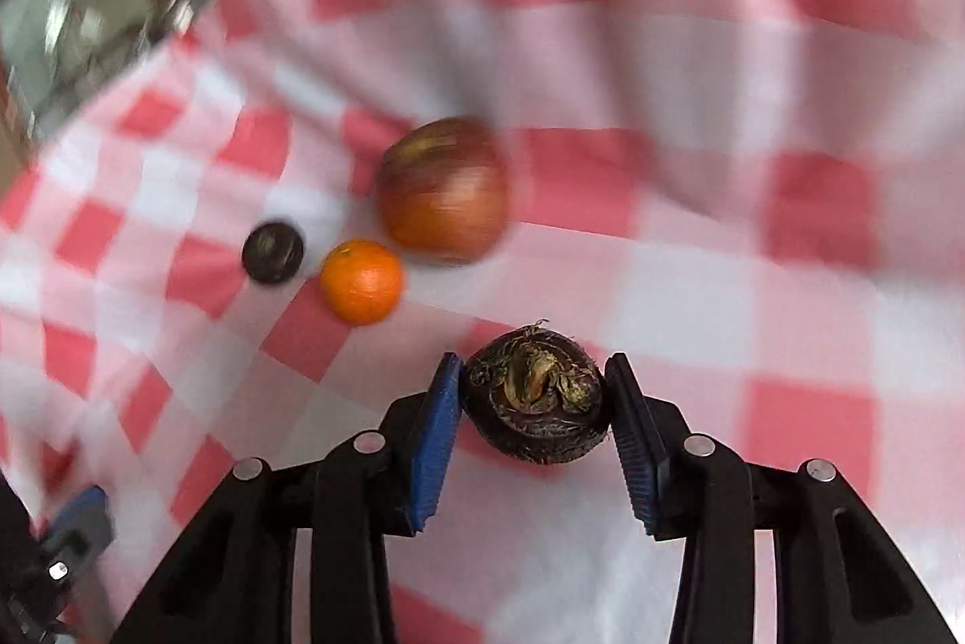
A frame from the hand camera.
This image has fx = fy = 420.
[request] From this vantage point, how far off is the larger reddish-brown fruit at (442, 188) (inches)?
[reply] About 6.5 in.
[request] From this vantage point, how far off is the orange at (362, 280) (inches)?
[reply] About 6.4 in.
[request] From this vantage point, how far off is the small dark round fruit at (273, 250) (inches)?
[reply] About 8.2 in.
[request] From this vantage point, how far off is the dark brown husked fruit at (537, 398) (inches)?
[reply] About 3.9 in.
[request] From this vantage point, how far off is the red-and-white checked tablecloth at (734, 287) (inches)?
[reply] About 6.3 in.
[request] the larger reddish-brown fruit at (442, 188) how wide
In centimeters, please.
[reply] About 5.9 cm.
